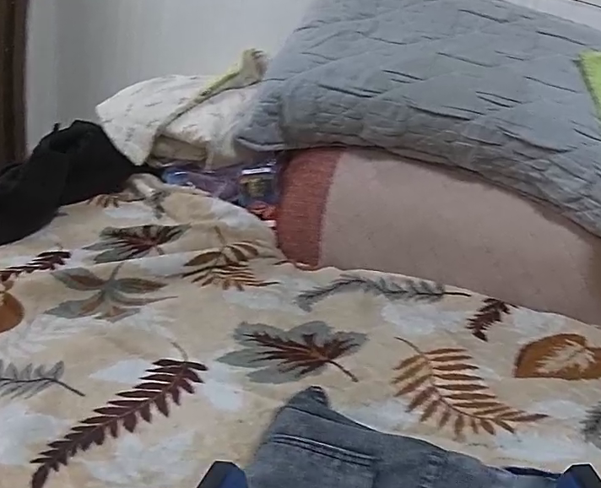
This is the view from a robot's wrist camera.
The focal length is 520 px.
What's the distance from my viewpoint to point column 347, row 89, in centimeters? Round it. 75 cm
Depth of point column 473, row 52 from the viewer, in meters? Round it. 0.75 m
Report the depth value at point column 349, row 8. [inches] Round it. 33 in
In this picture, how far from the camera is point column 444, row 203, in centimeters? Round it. 74 cm
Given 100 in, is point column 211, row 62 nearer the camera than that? Yes
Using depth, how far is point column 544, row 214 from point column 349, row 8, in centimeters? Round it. 48 cm
